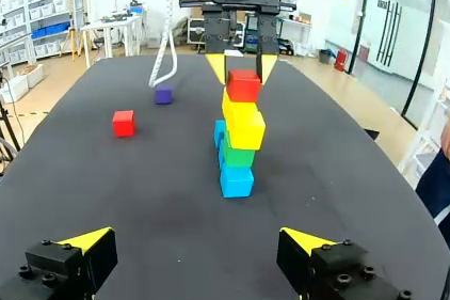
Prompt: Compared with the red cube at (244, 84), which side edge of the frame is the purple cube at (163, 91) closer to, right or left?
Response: Left.

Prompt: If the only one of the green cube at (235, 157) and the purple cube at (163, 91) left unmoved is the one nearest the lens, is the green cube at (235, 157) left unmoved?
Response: Yes.

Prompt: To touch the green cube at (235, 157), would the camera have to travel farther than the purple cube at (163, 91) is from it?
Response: No.

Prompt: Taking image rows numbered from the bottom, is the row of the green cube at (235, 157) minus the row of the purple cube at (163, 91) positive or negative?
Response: Negative.

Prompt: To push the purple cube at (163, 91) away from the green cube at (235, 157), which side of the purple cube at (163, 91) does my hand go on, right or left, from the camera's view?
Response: Right.

